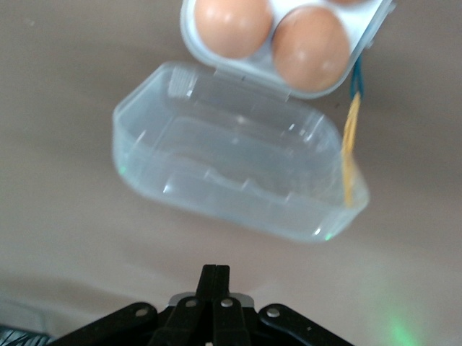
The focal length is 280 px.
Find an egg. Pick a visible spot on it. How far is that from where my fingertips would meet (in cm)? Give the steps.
Where the fingertips would meet: at (215, 281), depth ≈ 16.4 cm
Egg: at (233, 27), depth ≈ 13.7 cm
Ahead = object depth − fingertip depth = 13.7 − 16.4 = -2.7 cm
Right of the fingertips ≈ 1.0 cm
Down from the fingertips ≈ -13.6 cm
Distance = √(ahead² + right² + down²) = √((-2.7)² + 1.0² + (-13.6)²) = 13.9 cm
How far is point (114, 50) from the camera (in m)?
0.202
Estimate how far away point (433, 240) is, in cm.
30.5
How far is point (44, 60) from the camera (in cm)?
20.9
